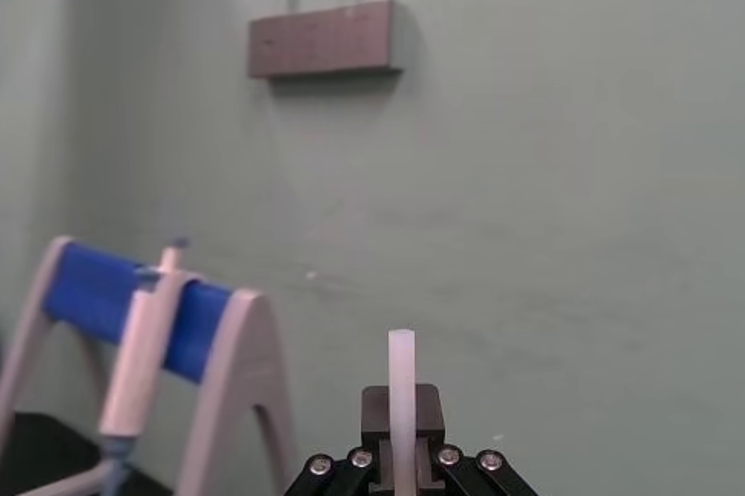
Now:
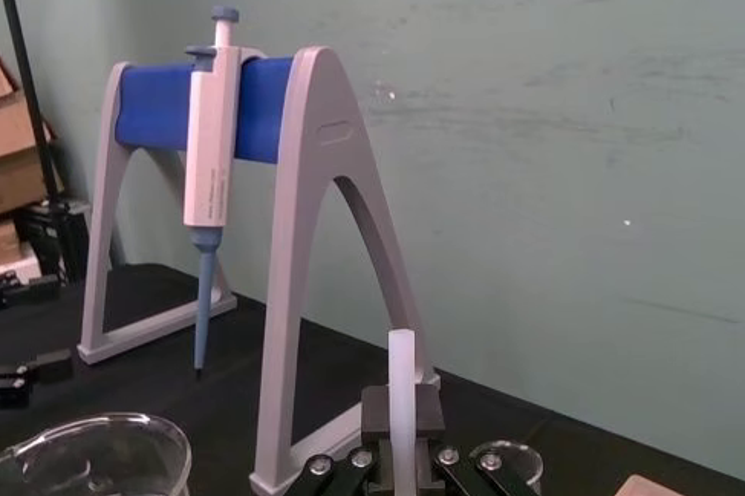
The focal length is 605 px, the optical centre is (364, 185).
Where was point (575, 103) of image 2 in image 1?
[471, 317]
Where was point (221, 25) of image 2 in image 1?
[169, 250]
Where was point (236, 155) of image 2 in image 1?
[163, 366]
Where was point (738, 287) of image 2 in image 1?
out of view
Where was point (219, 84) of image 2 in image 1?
[159, 306]
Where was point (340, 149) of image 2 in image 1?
[260, 381]
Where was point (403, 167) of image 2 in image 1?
[312, 343]
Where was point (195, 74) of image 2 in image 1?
[138, 292]
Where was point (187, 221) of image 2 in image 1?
[105, 429]
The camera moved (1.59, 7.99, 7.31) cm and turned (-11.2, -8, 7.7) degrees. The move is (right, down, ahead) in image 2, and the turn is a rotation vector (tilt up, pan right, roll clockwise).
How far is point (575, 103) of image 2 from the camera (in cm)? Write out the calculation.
Same point in image 1: (471, 317)
Lens distortion: small
Without the rotation = (471, 317) rotated by (11.2, 8, -7.7) degrees = (567, 178)
Parallax in y = 178 - 103 = 75 px
Pixels from centre = 178 - 185 = -7 px
Depth = (focal length * move down - pixels from centre * move ahead) / parallax = (605 * 7.99 - (-7) * 7.31) / 75 = (4833.95 - (-51.17)) / 75 = 4885.12 / 75 = 65.1 cm
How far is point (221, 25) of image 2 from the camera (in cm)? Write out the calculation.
Same point in image 1: (169, 250)
Lens distortion: small
Without the rotation = (169, 250) rotated by (11.2, 8, -7.7) degrees = (262, 150)
Parallax in y = 150 - 25 = 125 px
Pixels from centre = 150 - 185 = -35 px
Depth = (focal length * move down - pixels from centre * move ahead) / parallax = (605 * 7.99 - (-35) * 7.31) / 125 = (4833.95 - (-255.85)) / 125 = 5089.8 / 125 = 40.7 cm
